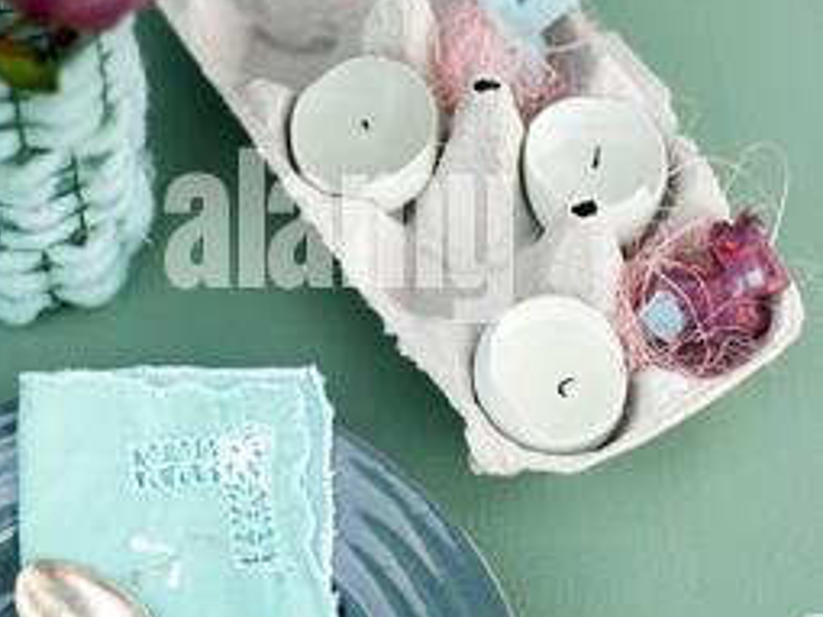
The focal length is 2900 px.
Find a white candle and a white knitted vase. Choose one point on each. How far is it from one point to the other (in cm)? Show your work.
White candle: at (366, 130), depth ≈ 98.5 cm
White knitted vase: at (50, 172), depth ≈ 90.7 cm
Difference in the image plane ≈ 10.1 cm
Depth difference = 98.5 - 90.7 = 7.8 cm
Distance = √(difference in the image plane² + depth difference²) = √(10.1² + 7.8²) = 12.8 cm
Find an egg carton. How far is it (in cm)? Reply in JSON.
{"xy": [482, 134], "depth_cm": 96.1}
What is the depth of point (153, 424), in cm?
93.3
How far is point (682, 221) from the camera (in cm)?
96.7
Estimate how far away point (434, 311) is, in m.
0.962
